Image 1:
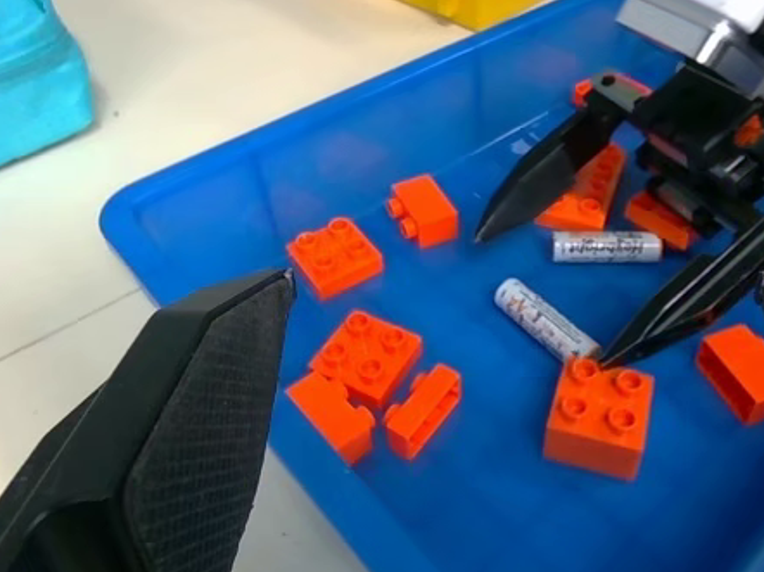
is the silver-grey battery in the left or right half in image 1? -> right
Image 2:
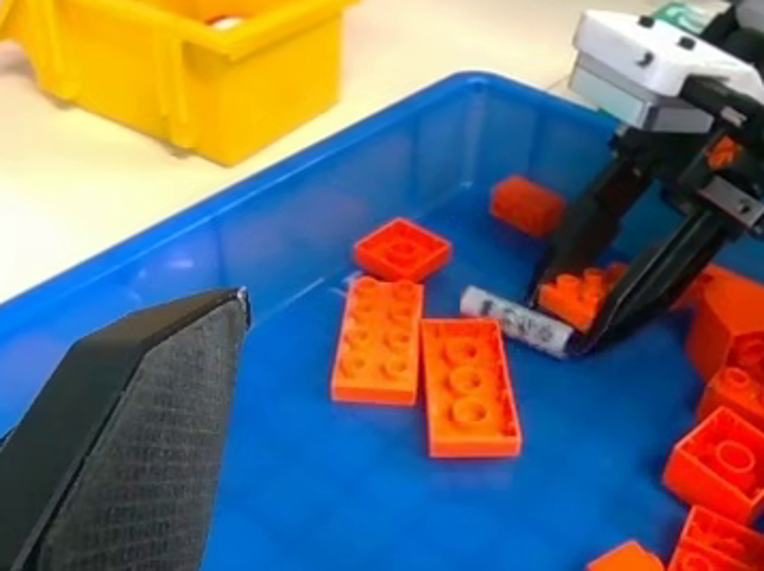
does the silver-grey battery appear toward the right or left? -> right
